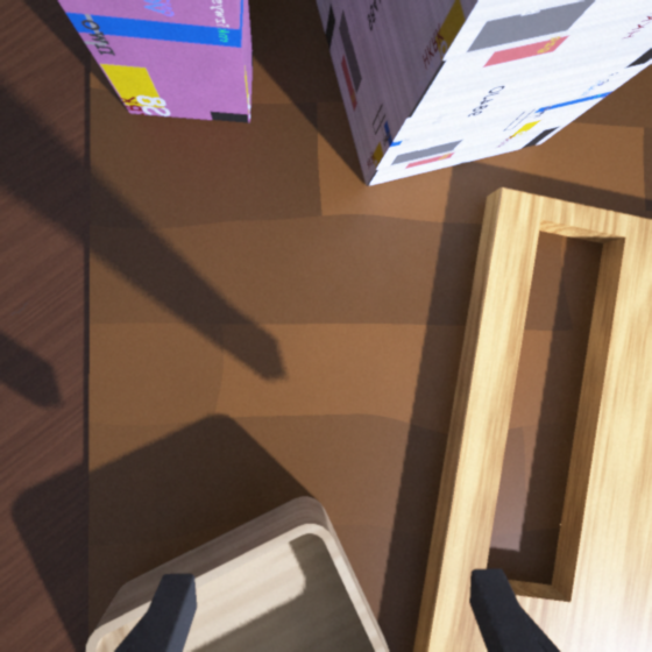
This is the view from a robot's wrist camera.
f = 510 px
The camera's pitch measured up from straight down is 6°.
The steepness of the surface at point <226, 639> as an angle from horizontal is 0°.
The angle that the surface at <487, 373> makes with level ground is 0°.
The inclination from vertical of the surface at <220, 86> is 0°.
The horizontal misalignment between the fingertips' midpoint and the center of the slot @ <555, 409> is 8.5 centimetres.
